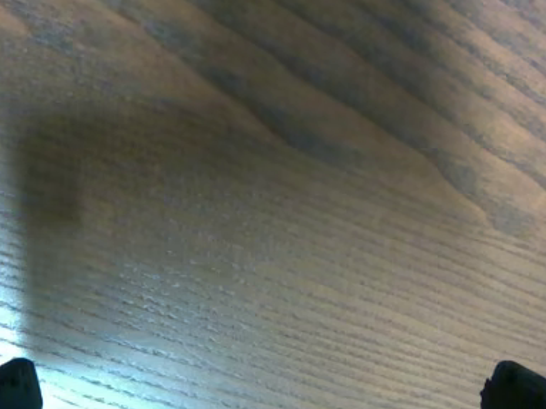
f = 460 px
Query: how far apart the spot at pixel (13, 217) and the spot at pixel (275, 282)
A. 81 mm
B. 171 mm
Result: A
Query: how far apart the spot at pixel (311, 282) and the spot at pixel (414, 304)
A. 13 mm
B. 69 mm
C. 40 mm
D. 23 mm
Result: C
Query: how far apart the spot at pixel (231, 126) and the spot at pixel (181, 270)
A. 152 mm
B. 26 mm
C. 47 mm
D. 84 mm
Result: C
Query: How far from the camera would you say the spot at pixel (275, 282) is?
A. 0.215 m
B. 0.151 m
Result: B
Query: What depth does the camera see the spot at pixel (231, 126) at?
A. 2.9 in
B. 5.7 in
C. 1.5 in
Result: B
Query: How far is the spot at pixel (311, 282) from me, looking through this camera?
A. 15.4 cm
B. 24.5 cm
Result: A
